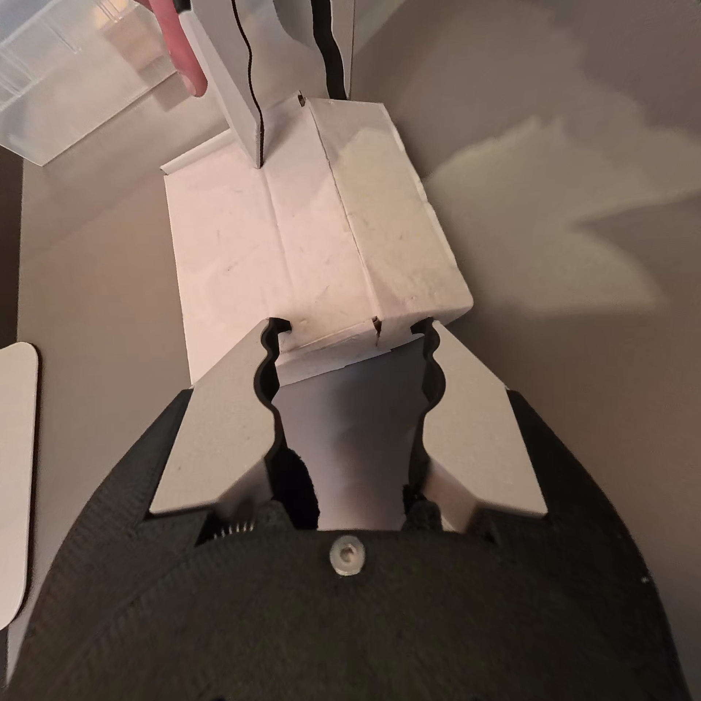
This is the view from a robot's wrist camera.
[request] Tell me how far into the scene the white rounded board at (15, 436) sits, measured from the camera. Report lengths in centimeters.
[reply] Roughly 25.0 cm
[request] What's the straight distance from the point at (668, 287) over to the white mailer box at (303, 235) in centimeters?
[reply] Roughly 18.9 cm
[request] Along the viewing direction, how far away is the white mailer box at (303, 235) in centimeters?
[reply] Roughly 15.7 cm
[request] Is the separation between the point at (481, 502) and the camera under 10 cm?
[reply] Yes
